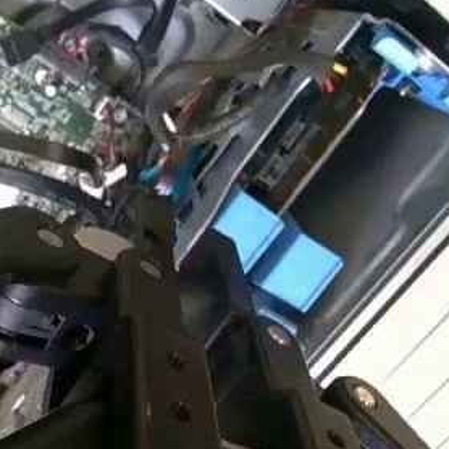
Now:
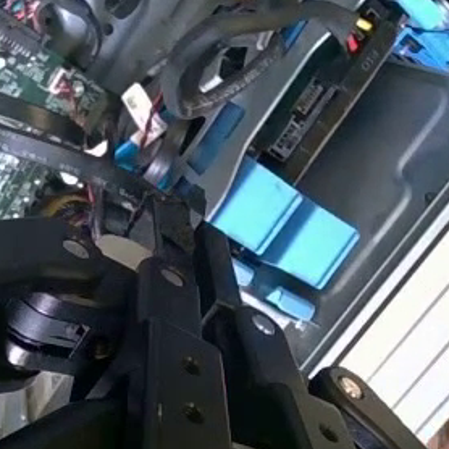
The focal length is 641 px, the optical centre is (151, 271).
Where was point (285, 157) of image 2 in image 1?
[270, 187]
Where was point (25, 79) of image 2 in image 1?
[74, 106]
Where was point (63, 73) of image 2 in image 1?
[108, 101]
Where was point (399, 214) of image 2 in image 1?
[393, 245]
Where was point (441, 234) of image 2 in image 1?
[422, 268]
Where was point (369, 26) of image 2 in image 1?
[344, 70]
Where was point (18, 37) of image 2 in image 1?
[69, 68]
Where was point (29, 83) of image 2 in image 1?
[78, 109]
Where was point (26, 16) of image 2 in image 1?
[76, 50]
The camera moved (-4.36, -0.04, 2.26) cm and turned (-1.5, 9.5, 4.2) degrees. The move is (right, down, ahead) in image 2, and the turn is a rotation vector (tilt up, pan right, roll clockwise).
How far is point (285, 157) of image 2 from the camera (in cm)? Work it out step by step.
In image 1: (270, 187)
Lens distortion: small
Corrected for the turn = (270, 187) rotated by (1.5, -9.5, -4.2) degrees = (156, 167)
Parallax in x = 156 - 285 = -129 px
Pixels from centre = 156 - 151 = 5 px
Depth = (focal length × move right - pixels from centre × move ahead) / parallax = (641 × (-4.36) - 5 × 2.26) / (-129) = (-2794.76 - 11.3) / (-129) = -2806.06 / (-129) = 21.8 cm
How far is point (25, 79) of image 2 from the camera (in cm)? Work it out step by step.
In image 1: (74, 106)
Lens distortion: small
Corrected for the turn = (74, 106) rotated by (1.5, -9.5, -4.2) degrees = (-51, 92)
Parallax in x = -51 - 25 = -76 px
Pixels from centre = -51 - 151 = -202 px
Depth = (focal length × move right - pixels from centre × move ahead) / parallax = (641 × (-4.36) - (-202) × 2.26) / (-76) = (-2794.76 - (-456.52)) / (-76) = -2338.24 / (-76) = 30.8 cm
